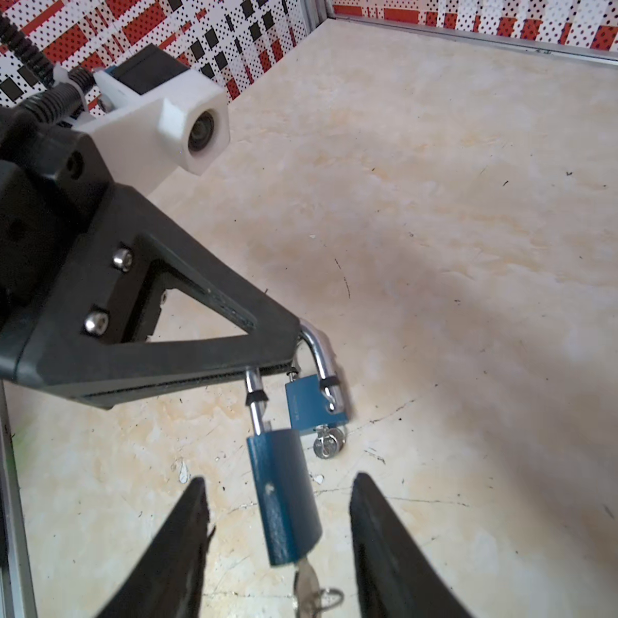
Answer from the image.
Q: in the gripper's own frame, how should the end effector translate to align with the key @ <308, 586> (centimeters)? Use a full sentence.
Answer:
Move 1.0 cm right and 1.6 cm down to align with the key @ <308, 586>.
Give the lateral move that would center the gripper on the lock @ <282, 497>. Answer in centimeters. Tell me briefly.
Answer:
For the lock @ <282, 497>: 0.4 cm right.
